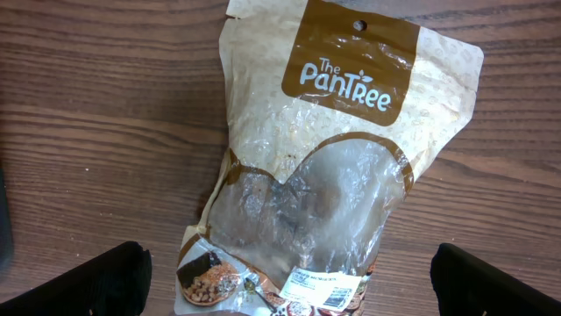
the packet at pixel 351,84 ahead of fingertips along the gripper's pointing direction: 9.2 centimeters.
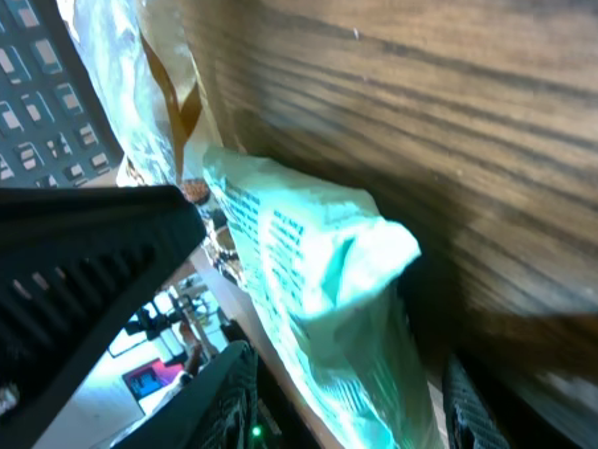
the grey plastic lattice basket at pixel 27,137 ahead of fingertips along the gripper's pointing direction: 27.8 centimeters.
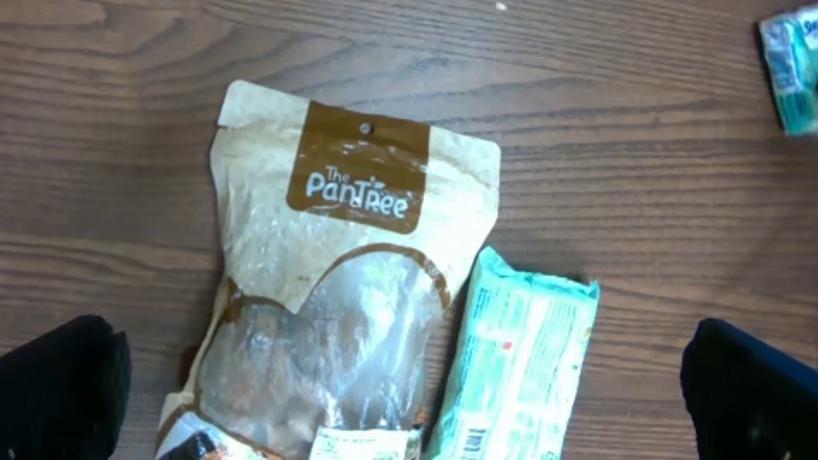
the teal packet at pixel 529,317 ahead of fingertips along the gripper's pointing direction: 16.3 centimeters.
